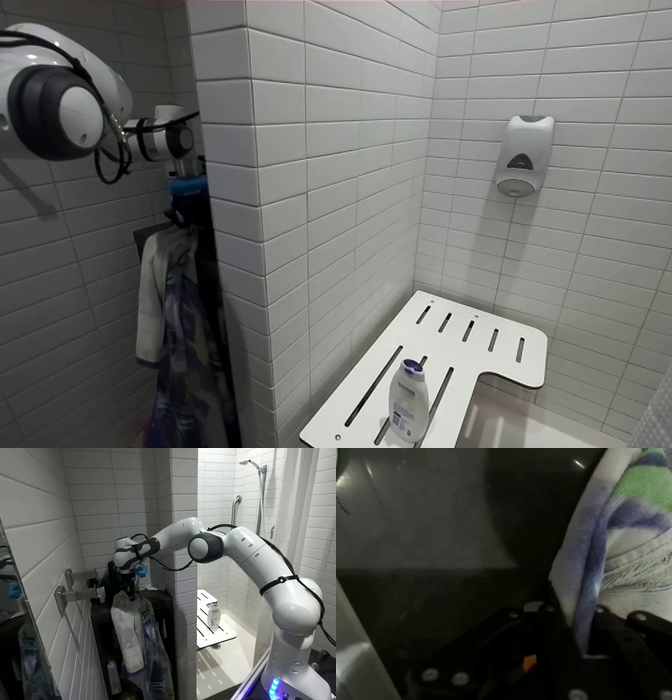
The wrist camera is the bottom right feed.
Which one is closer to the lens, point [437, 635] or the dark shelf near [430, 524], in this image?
The dark shelf near [430, 524].
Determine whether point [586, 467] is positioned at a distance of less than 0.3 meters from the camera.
Yes.
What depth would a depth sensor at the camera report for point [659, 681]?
0.072 meters.
